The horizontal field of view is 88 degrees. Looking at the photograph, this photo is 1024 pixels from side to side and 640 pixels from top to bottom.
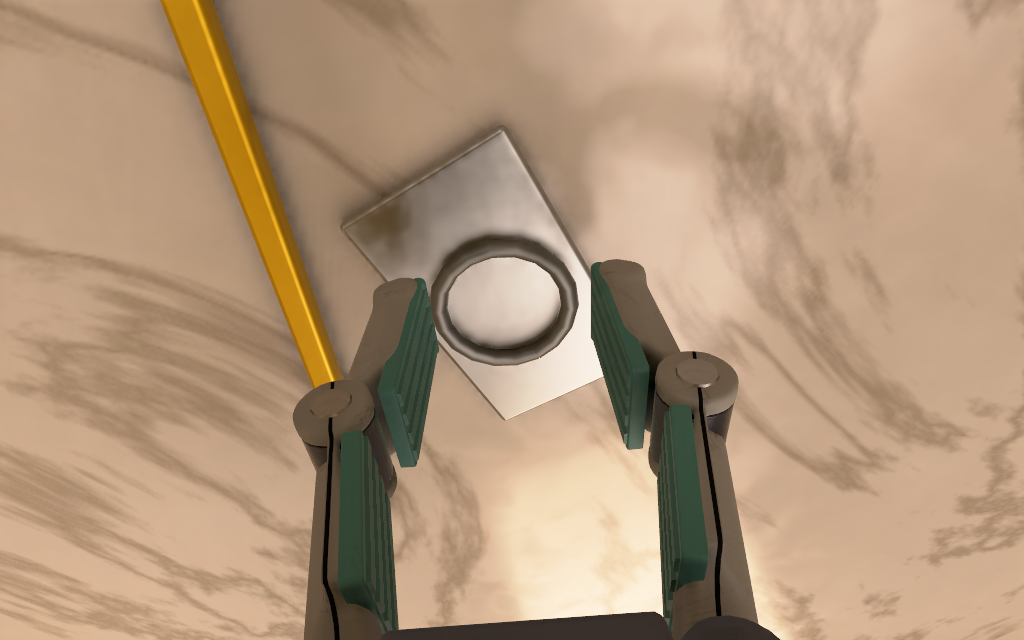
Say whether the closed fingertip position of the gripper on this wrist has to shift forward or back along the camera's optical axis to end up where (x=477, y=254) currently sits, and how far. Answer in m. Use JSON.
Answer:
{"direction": "forward", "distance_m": 0.027}

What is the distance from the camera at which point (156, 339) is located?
0.19 m

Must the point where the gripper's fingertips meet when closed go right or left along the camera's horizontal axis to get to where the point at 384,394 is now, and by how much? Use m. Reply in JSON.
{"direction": "left", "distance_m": 0.026}

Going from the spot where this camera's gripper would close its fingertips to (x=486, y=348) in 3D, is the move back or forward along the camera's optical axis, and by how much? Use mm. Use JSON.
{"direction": "forward", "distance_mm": 51}

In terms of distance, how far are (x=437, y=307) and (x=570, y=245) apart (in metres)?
0.05

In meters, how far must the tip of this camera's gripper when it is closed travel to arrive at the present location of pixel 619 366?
0.03

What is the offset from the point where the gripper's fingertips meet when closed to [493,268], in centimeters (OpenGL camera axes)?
(-0.6, 2.1, -3.6)

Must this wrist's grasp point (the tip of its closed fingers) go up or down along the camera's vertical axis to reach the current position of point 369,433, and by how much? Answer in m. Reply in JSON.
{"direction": "down", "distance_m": 0.018}

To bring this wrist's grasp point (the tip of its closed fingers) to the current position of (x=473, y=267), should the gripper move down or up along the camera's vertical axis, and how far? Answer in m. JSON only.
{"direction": "up", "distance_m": 0.021}

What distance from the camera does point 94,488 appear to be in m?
0.23

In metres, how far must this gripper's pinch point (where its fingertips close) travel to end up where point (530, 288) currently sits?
0.04

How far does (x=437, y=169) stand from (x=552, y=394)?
0.10 meters

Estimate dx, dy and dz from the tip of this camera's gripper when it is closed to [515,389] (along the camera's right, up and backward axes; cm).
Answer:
(0.1, -2.2, -6.7)

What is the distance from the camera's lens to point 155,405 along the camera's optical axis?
0.21 meters

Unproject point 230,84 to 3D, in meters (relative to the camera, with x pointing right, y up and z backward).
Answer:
(-0.072, 0.060, -0.136)

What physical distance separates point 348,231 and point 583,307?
0.08 meters

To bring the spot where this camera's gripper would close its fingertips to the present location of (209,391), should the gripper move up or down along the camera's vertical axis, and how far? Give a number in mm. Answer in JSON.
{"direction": "down", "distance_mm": 23}

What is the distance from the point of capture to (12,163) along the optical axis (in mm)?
152

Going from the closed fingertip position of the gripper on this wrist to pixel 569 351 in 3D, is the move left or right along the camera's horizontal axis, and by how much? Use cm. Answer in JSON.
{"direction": "right", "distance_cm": 2.1}

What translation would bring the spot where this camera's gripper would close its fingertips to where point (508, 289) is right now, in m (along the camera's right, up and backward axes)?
(-0.001, 0.014, -0.041)
